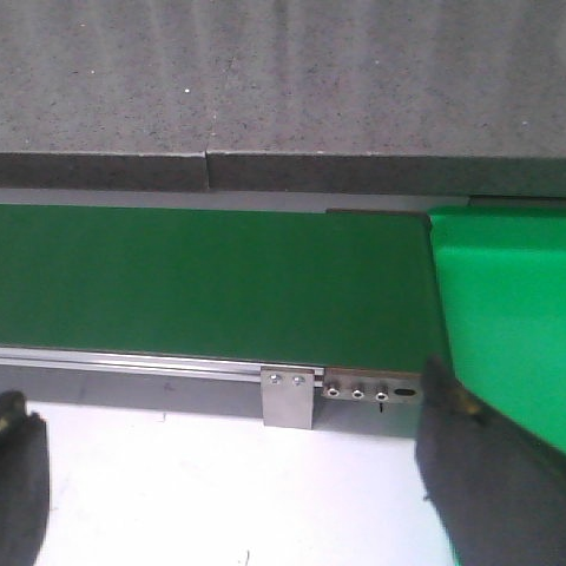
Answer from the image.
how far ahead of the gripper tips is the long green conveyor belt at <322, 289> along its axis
0.28 m
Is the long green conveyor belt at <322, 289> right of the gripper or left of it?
Right
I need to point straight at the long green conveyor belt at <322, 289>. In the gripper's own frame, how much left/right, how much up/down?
Right: 0.07 m and down: 0.08 m
